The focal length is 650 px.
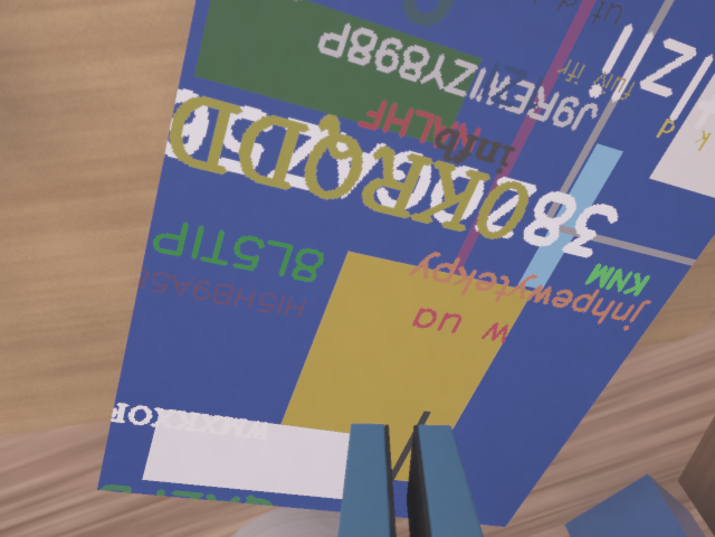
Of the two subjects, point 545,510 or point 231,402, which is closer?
point 231,402

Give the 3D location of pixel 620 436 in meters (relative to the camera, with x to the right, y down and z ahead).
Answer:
(0.097, 0.062, 0.241)

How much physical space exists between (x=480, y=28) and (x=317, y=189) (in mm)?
43

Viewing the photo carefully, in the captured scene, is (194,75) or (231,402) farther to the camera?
(231,402)

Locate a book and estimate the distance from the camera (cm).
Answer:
[408, 237], 14.0 cm

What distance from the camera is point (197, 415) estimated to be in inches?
6.31

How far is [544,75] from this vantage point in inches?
4.88

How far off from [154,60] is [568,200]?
95 mm

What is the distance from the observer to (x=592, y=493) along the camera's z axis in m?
0.259

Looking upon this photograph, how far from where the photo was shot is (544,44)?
0.120 m

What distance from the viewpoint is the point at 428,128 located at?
12.6 cm

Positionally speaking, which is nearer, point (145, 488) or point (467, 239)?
point (467, 239)

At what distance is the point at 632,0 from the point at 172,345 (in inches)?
4.59

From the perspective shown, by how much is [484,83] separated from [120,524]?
195 millimetres

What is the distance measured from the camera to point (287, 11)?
0.364ft

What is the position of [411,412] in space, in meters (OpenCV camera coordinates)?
(0.014, 0.038, 0.171)

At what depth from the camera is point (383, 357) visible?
15.8cm

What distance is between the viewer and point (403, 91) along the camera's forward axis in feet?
0.399
